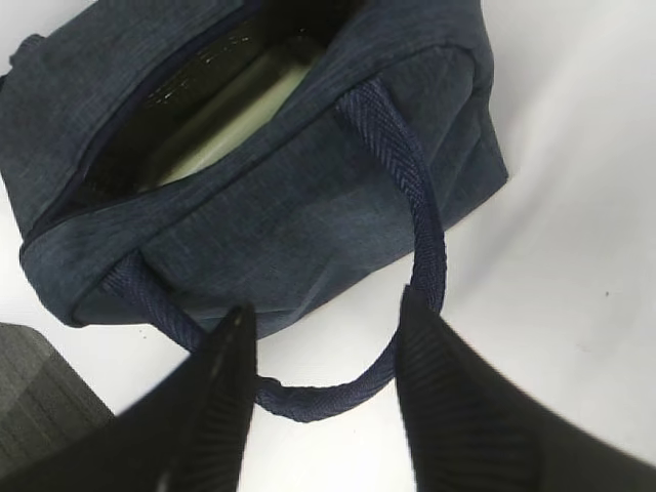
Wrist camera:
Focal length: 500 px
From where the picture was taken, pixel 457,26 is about 20.1 cm away.
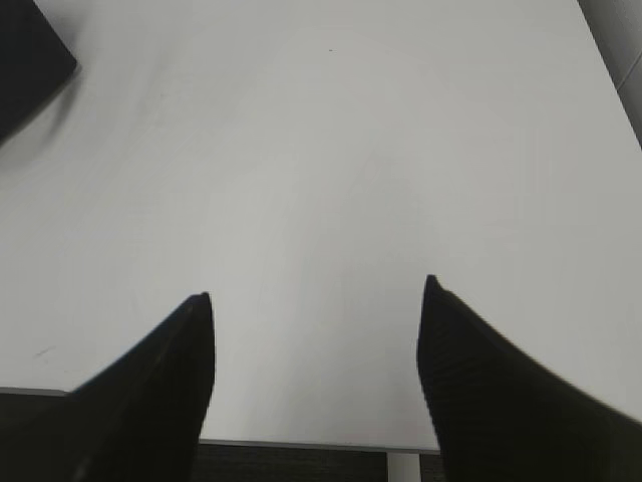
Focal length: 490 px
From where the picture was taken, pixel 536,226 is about 40.4 cm away.
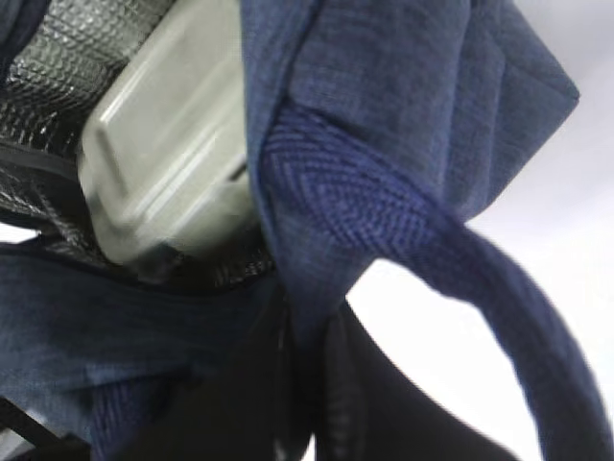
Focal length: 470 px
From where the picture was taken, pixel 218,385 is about 7.5 cm away.
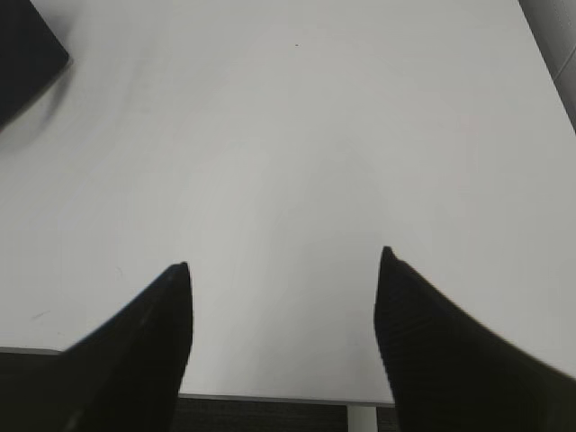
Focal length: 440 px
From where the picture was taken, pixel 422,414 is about 9.1 cm away.
